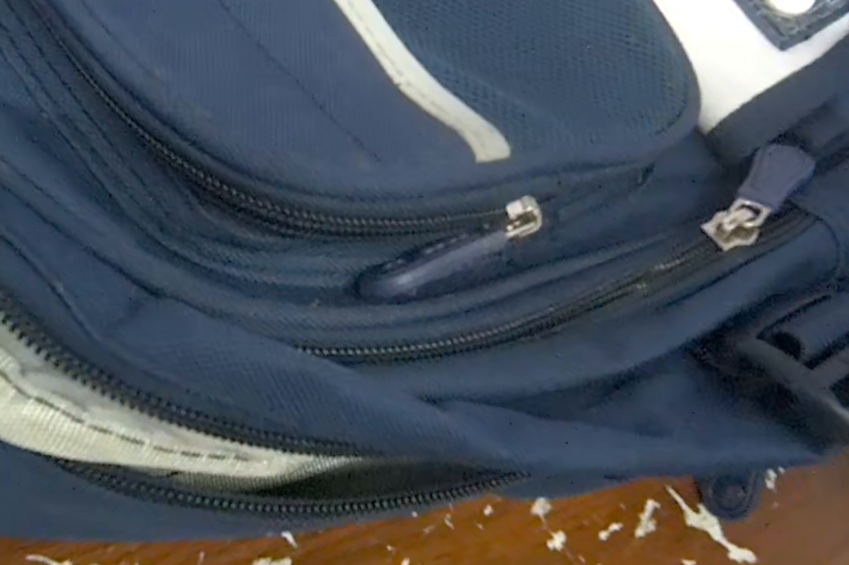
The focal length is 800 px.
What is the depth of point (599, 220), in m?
0.155
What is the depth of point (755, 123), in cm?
16.1
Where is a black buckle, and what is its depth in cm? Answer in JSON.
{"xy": [823, 348], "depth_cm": 17.3}
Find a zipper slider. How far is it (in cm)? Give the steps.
Position in the image: (783, 164)
Edges: (716, 244), (797, 148)
Apparent span = sqrt((797 - 716)^2 + (244 - 148)^2) = 126 px
True span: about 2.5 cm
Distance = focal length * true span / apparent span = 800 * 2.5 / 126 = 15.9 cm
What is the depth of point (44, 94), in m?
0.141
